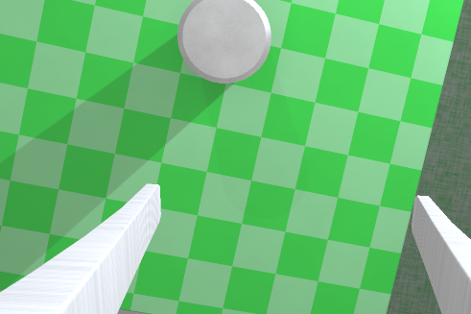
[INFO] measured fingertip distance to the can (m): 0.23
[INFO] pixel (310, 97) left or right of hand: right
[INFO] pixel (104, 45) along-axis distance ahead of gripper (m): 0.33
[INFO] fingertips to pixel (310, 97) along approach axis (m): 0.34
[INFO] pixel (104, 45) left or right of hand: left
